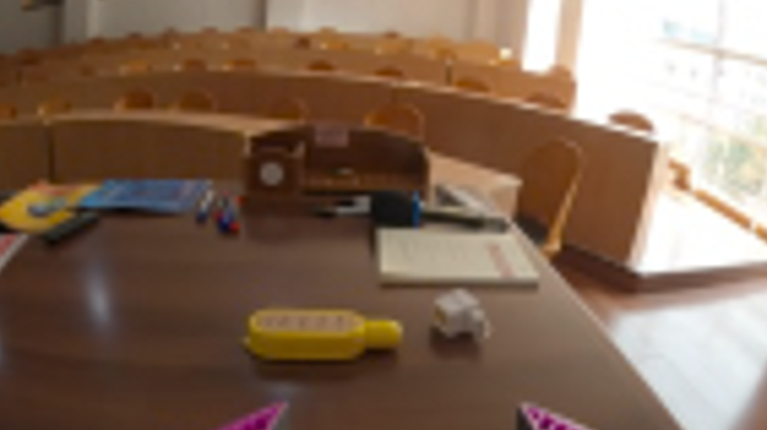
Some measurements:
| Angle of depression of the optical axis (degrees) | 22 |
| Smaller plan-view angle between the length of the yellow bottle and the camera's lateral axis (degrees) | 6 |
